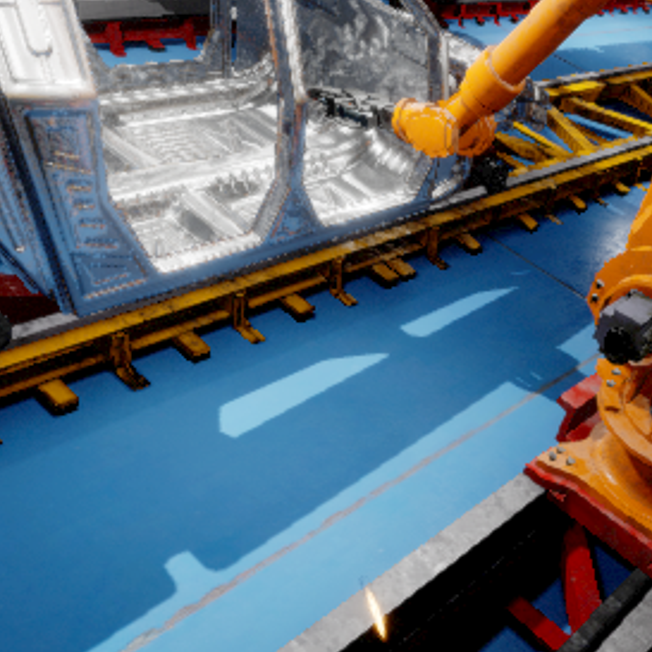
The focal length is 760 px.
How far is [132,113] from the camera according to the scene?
507cm

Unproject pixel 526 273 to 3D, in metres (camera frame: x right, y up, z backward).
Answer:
(1.34, 0.34, -5.03)

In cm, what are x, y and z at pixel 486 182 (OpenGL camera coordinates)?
(109, 93, -521)

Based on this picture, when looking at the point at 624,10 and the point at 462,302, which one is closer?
the point at 462,302

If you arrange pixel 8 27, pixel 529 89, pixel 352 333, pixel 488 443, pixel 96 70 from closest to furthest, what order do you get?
pixel 8 27, pixel 488 443, pixel 352 333, pixel 529 89, pixel 96 70

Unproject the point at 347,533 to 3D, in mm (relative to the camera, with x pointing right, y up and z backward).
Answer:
(91, -861, -3122)

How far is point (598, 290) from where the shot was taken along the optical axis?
2.81 meters

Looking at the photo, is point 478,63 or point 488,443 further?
point 488,443

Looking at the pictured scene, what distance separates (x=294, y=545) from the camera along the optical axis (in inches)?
120

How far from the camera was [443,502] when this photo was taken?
3306 millimetres

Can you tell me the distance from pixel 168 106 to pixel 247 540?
3.06 m

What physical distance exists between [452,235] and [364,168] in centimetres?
69

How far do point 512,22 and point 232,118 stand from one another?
5.67 meters

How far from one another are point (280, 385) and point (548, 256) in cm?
237

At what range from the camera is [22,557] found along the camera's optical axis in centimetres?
293

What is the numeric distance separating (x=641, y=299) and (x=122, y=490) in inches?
84.4

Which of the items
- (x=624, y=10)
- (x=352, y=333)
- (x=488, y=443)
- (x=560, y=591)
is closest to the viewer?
(x=560, y=591)

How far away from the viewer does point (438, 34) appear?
395cm

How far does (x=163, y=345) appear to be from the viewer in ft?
13.1

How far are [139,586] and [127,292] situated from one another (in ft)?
3.84

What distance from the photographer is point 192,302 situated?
394 centimetres

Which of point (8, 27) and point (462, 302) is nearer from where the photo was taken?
point (8, 27)

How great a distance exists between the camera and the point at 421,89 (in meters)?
4.62
